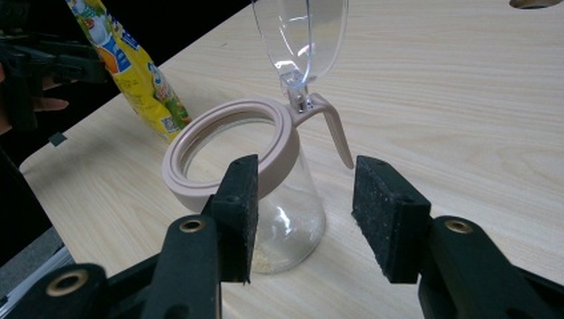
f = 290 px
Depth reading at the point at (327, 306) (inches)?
Roughly 6.8 inches.
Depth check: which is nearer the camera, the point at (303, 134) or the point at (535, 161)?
The point at (535, 161) is nearer.
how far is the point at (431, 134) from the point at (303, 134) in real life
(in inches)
They're about 4.5 inches apart.
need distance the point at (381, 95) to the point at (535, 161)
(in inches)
They're about 5.6 inches apart.
